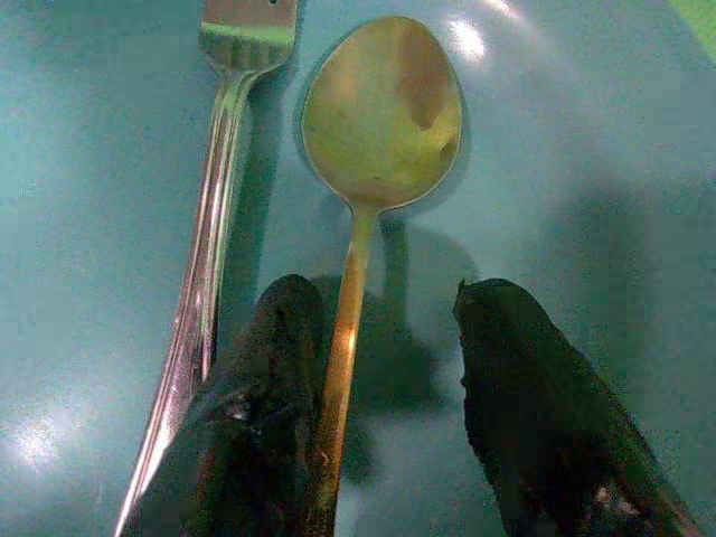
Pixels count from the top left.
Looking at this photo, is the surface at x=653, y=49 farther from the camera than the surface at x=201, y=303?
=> Yes
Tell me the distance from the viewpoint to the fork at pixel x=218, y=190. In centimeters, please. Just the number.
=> 10.0
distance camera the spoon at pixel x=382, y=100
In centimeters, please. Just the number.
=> 10.9
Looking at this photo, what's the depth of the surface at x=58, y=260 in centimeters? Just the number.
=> 9.9
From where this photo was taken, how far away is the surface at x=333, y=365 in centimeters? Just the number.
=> 9.3
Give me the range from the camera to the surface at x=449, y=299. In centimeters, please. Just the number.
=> 11.1
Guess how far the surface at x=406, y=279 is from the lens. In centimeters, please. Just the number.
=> 11.1
